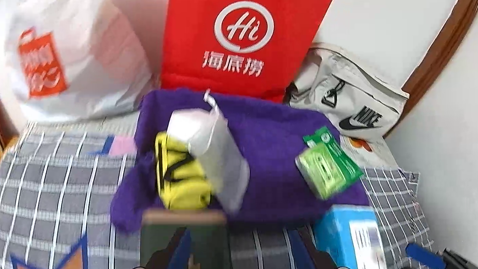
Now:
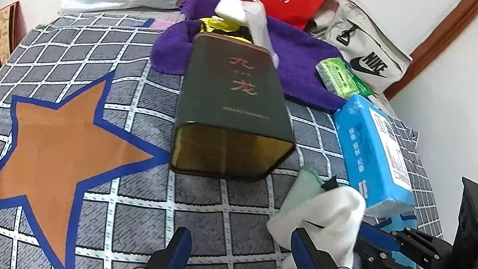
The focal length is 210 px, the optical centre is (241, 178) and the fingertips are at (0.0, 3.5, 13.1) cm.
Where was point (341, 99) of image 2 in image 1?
[322, 204]
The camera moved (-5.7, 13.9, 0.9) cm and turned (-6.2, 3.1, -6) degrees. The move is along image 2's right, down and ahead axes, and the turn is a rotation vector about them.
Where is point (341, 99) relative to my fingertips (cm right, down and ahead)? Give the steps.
In image 1: (322, 204)
Lens distortion: too large to triangulate
Depth ≈ 25.8 cm
Right of the camera ≈ 14.3 cm
Down from the camera ≈ -11.3 cm
From the fingertips = (right, down, depth) - fingertips = (14.3, -11.3, 25.8) - (0.0, 3.5, 13.1) = (14.3, -14.8, 12.7) cm
If I closed now, would that point be between the fingertips? no
